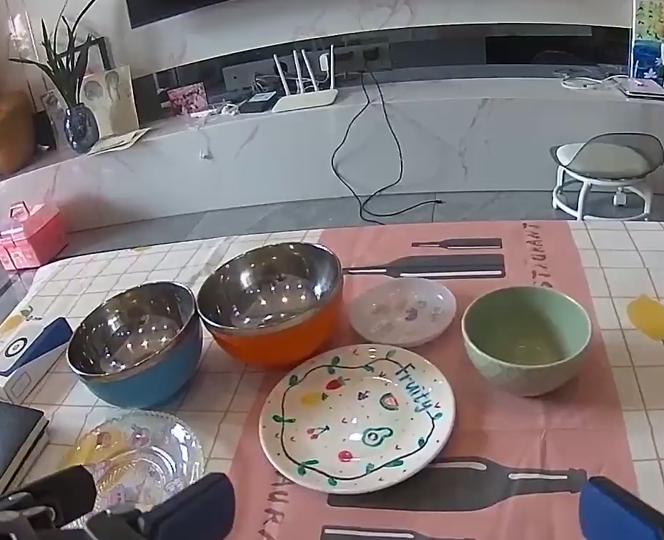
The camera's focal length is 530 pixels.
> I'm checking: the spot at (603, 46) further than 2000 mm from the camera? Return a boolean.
False
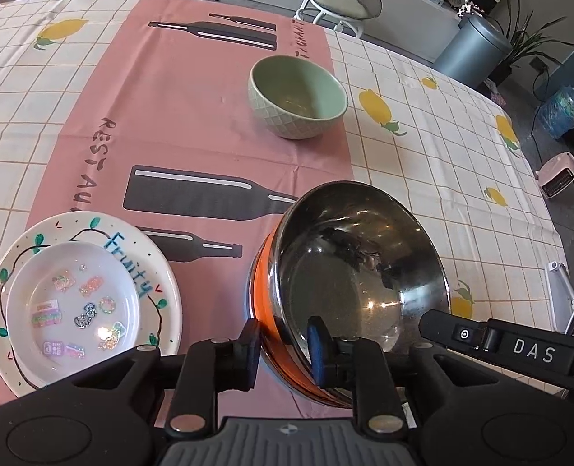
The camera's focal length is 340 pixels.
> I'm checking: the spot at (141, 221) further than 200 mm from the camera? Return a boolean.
True
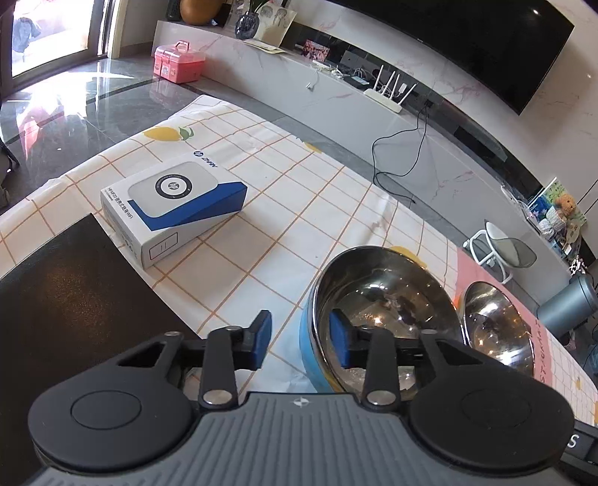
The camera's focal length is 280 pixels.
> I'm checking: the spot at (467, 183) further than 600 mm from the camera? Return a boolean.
True
